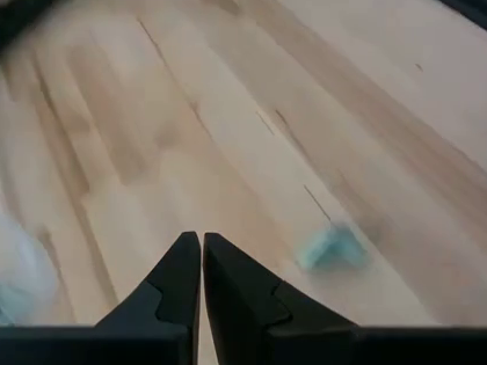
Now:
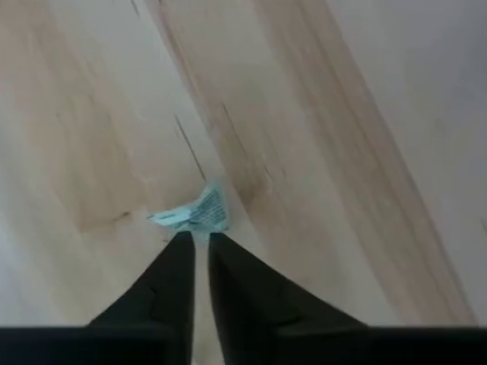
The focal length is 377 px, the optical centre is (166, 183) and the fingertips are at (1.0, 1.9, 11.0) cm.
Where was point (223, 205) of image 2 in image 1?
[355, 240]
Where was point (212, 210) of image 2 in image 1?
[344, 248]
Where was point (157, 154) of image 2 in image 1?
[293, 212]
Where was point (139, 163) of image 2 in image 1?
[280, 221]
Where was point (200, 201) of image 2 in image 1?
[330, 241]
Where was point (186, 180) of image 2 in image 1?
[318, 227]
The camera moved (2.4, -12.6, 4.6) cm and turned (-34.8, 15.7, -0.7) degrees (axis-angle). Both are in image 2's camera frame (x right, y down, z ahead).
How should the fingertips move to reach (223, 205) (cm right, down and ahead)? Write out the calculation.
Same point in image 1: (355, 240)
Lens distortion: small
With the camera's turn undone = (355, 240) rotated by (34.8, -15.7, 0.7) degrees = (248, 4)
Parallax in y = 4 − 205 = -201 px
Pixels from centre = 4 − 183 = -179 px
Depth = (focal length × move down − pixels from centre × move ahead) ÷ parallax = (377 × (-12.6) − (-179) × 4.6) ÷ (-201) = (-4750.2 − (-823.4)) ÷ (-201) = -3926.8 ÷ (-201) = 19.5 cm
Right of the camera = (x − centre x) × depth ÷ focal length = (223 − 166) × 19.5 ÷ 377 = 2.9 cm
Down from the camera = (y − centre y) × depth ÷ focal length = (205 − 183) × 19.5 ÷ 377 = 1.1 cm
From the fingertips = (right, down, depth) − fingertips = (2.9, 1.1, 19.5) − (1.0, 1.9, 11.0) = (1.9, -0.8, 8.5) cm
Is that point where the fingertips would close? no
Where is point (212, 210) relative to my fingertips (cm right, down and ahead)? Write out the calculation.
Same point in image 1: (344, 248)
Lens distortion: small
With the camera's turn undone = (344, 248) rotated by (34.8, -15.7, 0.7) degrees = (237, 12)
Parallax in y = 12 − 210 = -198 px
Pixels from centre = 12 − 183 = -171 px
Depth = (focal length × move down − pixels from centre × move ahead) ÷ parallax = (377 × (-12.6) − (-171) × 4.6) ÷ (-198) = (-4750.2 − (-786.6)) ÷ (-198) = -3963.6 ÷ (-198) = 20.0 cm
Right of the camera = (x − centre x) × depth ÷ focal length = (212 − 166) × 20.0 ÷ 377 = 2.4 cm
Down from the camera = (y − centre y) × depth ÷ focal length = (210 − 183) × 20.0 ÷ 377 = 1.4 cm
From the fingertips = (right, down, depth) − fingertips = (2.4, 1.4, 20.0) − (1.0, 1.9, 11.0) = (1.4, -0.5, 9.0) cm
Is that point where the fingertips would close? no
